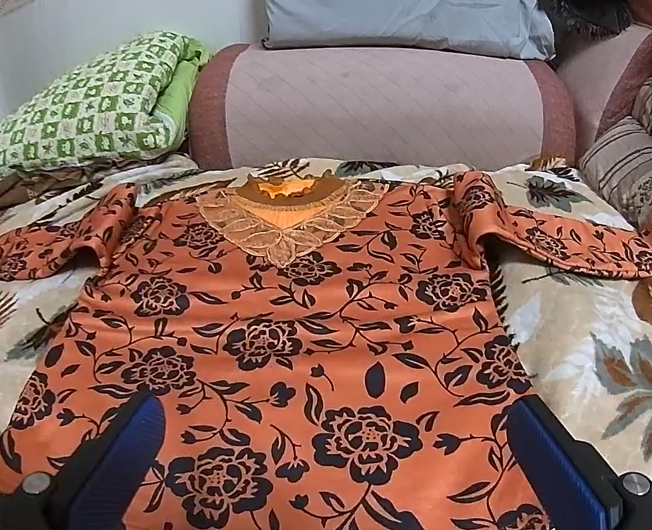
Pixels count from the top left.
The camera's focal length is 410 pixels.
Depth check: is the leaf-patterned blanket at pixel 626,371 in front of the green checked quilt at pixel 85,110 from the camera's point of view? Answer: yes
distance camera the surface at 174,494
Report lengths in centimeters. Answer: Its depth is about 25.7 centimeters.
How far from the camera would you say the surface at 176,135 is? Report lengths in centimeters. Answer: I'd say 73.8 centimeters.
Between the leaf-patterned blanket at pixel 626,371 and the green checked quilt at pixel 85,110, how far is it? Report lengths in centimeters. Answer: The distance is about 95.8 centimeters.
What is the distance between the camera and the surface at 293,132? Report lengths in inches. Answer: Estimated at 29.9 inches.
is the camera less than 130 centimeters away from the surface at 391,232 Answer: yes
